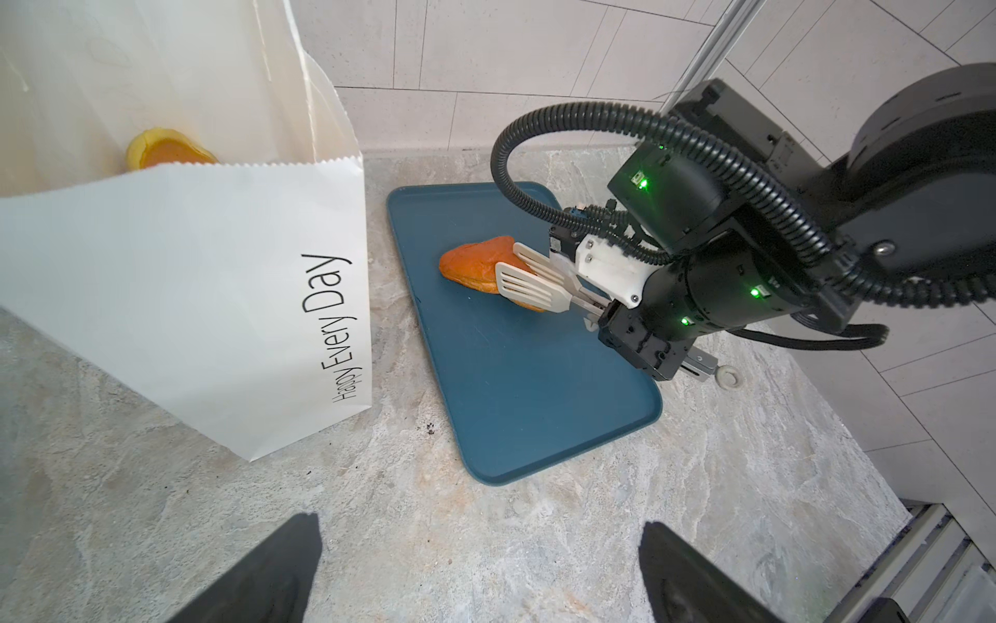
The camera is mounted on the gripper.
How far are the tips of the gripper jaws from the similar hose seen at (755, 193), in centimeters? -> Estimated at 16.7 centimeters.
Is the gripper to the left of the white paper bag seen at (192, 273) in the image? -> No
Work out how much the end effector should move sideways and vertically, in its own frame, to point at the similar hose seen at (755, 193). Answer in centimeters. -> It's 11.9 centimeters right and 6.9 centimeters up.
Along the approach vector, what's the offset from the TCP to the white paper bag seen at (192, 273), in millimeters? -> Close to 64 millimeters.
